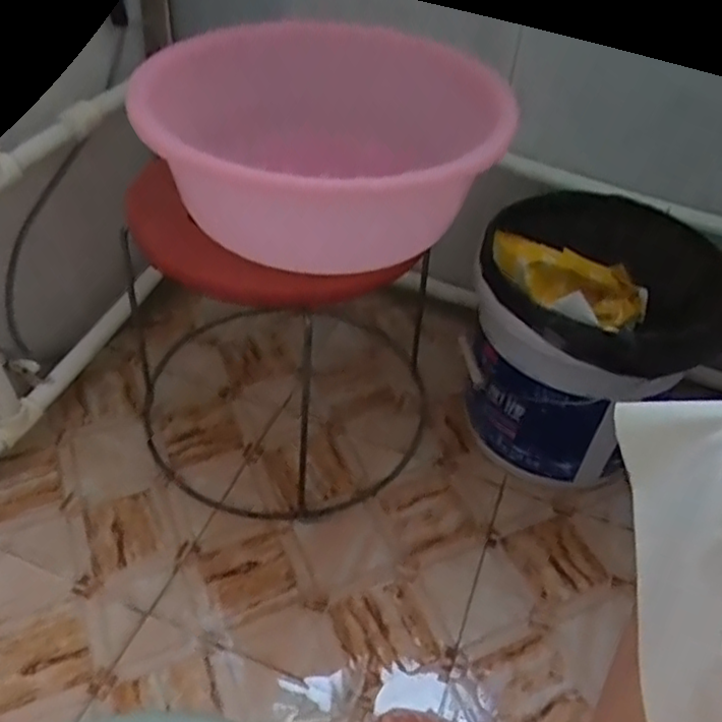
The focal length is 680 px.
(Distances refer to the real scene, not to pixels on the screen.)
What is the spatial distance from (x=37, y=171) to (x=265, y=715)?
22.93 inches

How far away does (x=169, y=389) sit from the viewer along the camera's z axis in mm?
877

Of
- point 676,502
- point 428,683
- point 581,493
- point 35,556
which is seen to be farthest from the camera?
point 581,493

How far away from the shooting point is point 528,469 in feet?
2.663

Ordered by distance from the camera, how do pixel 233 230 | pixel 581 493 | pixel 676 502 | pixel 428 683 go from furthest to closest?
pixel 581 493
pixel 428 683
pixel 233 230
pixel 676 502

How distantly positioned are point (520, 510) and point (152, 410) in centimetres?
47.6

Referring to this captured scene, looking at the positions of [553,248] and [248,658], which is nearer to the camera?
[248,658]

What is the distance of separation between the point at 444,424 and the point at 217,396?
0.970ft

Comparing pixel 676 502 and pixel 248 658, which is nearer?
pixel 676 502

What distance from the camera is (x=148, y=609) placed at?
0.677 metres

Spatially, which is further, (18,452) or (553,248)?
(18,452)

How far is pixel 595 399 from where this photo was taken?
0.682 m

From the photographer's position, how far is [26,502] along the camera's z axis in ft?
2.484

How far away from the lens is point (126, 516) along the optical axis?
750 mm

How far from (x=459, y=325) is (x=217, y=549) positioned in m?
0.463

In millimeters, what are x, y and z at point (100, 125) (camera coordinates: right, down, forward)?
(-289, -261, 751)

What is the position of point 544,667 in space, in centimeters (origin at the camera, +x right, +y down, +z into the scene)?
(17.9, 29.9, 66.1)

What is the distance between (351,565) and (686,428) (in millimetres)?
472

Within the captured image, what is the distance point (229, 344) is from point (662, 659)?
707mm

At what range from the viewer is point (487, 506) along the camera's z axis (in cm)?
79.4

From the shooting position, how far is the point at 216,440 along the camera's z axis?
2.795 ft

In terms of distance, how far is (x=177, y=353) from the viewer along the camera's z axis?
0.900 meters

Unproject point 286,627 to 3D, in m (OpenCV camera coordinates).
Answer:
(-0.074, 0.265, 0.673)
